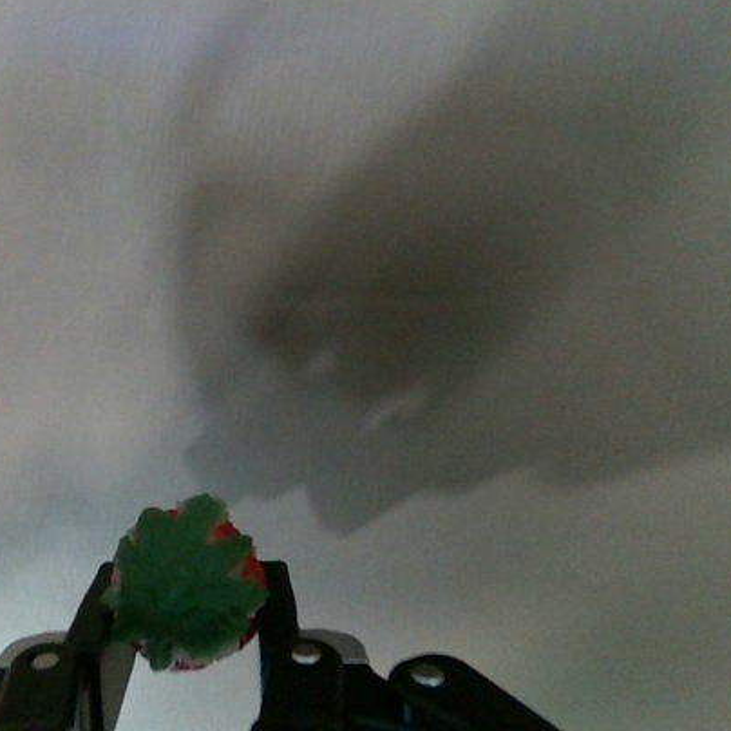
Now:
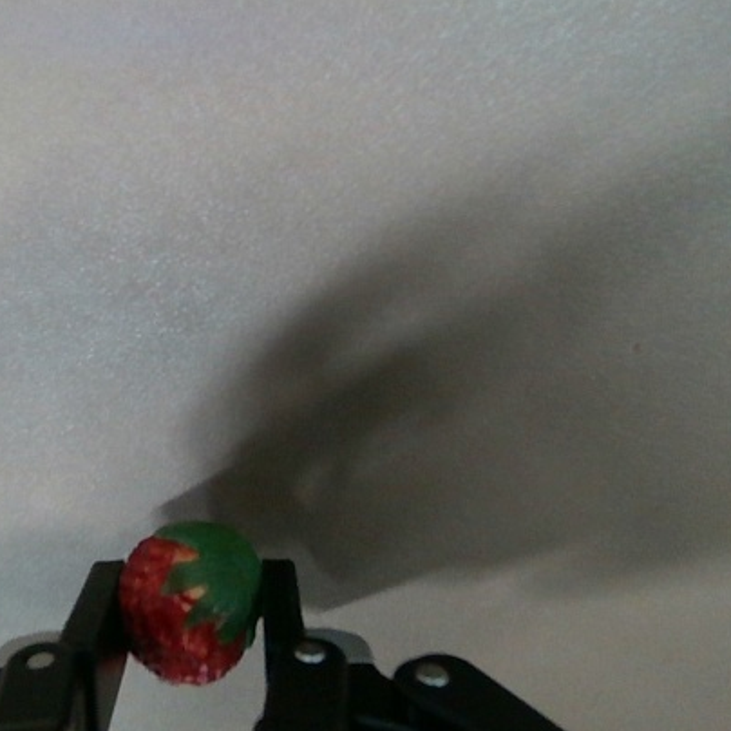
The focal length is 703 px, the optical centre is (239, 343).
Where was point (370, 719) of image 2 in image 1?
on the gripper
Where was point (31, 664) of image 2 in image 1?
on the gripper
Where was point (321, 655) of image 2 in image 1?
on the gripper
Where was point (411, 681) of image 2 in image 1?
on the gripper
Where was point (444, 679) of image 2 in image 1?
on the gripper
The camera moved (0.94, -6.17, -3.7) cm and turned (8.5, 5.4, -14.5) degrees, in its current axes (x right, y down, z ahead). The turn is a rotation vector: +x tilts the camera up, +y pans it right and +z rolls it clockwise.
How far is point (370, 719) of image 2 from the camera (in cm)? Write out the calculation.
Match in image 1: it moves with the camera, so can't triangulate
Estimated depth ≈ 10.6 cm
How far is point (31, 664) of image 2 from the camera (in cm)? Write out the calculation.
Match in image 1: it moves with the camera, so can't triangulate
Estimated depth ≈ 11.5 cm
